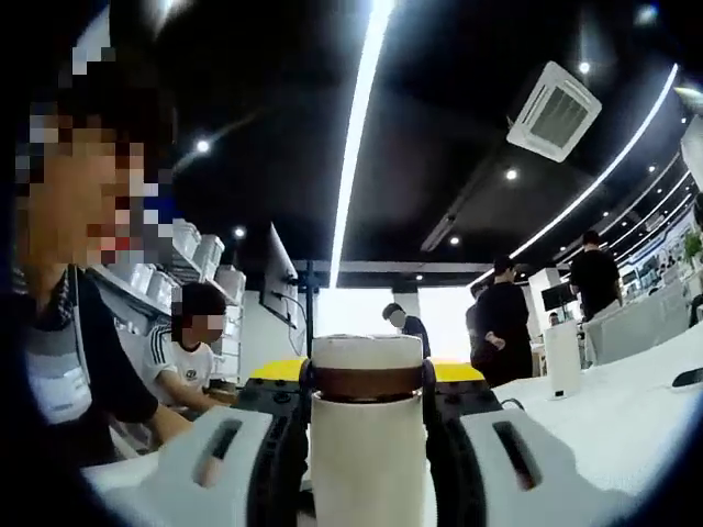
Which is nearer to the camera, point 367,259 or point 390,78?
point 390,78

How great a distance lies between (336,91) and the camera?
1.652 metres

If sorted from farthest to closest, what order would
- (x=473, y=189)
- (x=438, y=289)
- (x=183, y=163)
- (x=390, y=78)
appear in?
(x=438, y=289)
(x=473, y=189)
(x=183, y=163)
(x=390, y=78)

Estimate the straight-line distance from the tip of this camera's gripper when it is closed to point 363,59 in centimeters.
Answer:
168.5

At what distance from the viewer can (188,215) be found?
287.1 cm

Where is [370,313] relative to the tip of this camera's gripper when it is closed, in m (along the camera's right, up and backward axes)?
(0.148, -1.133, -4.609)

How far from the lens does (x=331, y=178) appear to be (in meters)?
2.557

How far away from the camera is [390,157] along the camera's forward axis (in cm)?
233.7

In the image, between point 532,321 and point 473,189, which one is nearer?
point 473,189

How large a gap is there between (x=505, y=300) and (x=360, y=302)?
3502 millimetres

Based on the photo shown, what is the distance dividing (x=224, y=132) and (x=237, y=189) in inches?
33.77

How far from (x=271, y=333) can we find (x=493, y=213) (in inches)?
170.78

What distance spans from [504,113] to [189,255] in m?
3.357

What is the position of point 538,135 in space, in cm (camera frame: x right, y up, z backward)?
(170.2, 117.3, -153.1)

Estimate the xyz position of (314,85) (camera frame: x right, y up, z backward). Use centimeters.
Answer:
(-41.9, 148.6, -157.6)

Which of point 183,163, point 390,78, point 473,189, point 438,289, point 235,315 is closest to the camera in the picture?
point 390,78

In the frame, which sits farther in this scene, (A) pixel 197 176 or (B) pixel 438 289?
(B) pixel 438 289

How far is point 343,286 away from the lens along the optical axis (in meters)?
4.939

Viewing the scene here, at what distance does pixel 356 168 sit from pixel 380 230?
4.023 ft

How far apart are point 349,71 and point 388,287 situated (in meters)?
4.264

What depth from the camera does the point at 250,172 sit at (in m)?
2.365

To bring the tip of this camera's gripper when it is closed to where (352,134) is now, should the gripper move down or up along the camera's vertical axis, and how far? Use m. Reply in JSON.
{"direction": "up", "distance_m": 1.031}

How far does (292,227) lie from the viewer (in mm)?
3283

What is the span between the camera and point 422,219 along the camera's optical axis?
10.729 feet

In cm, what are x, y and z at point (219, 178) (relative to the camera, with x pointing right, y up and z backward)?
(-178.6, 96.9, -235.9)

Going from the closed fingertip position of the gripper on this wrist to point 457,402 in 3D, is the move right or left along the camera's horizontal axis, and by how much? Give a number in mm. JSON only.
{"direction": "right", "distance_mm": 23}

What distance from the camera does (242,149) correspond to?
2075 millimetres
